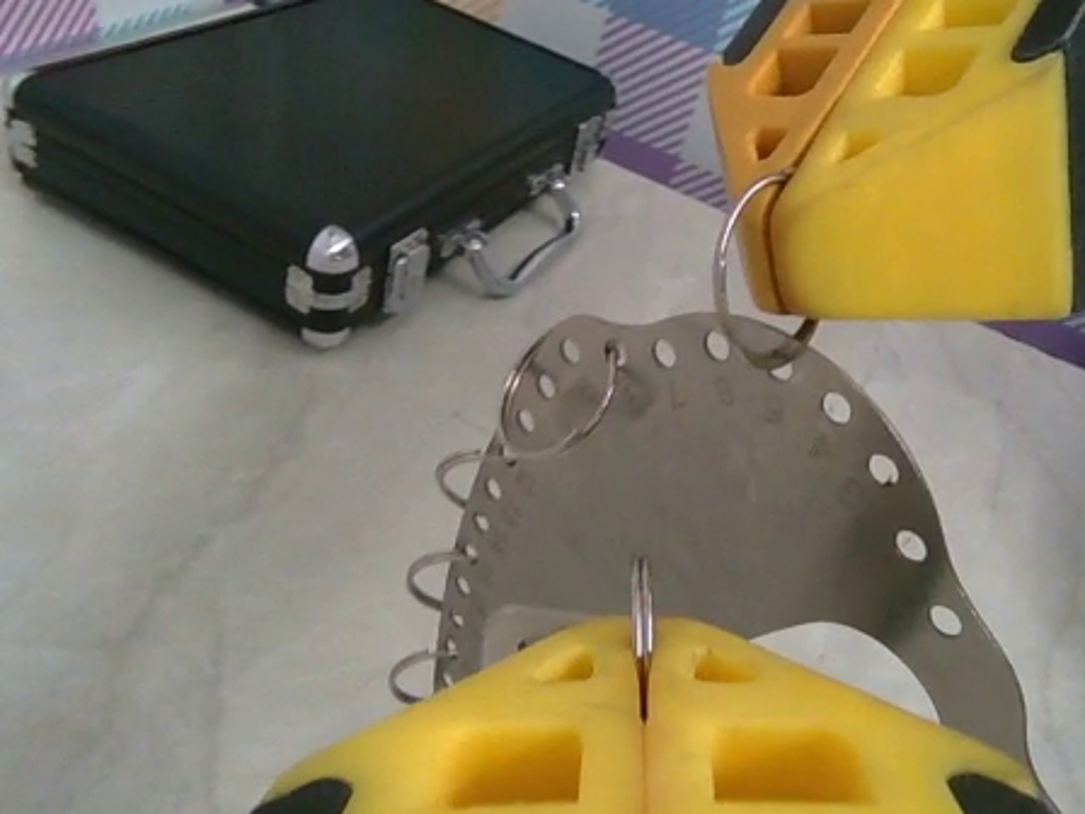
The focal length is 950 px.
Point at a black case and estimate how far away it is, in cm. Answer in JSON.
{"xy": [318, 146], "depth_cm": 47.6}
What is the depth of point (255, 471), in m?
0.388
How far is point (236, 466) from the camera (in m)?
0.386
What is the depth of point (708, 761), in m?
0.067
